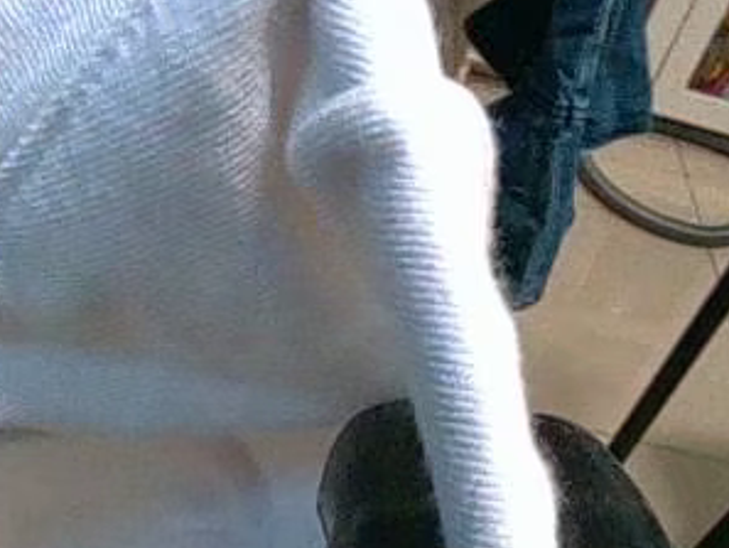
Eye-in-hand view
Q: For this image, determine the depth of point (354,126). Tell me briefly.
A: Estimated at 2.5in.
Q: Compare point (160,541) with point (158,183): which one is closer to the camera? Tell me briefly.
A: That's point (158,183).
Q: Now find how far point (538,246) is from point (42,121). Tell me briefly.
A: Around 23.3in, point to point.
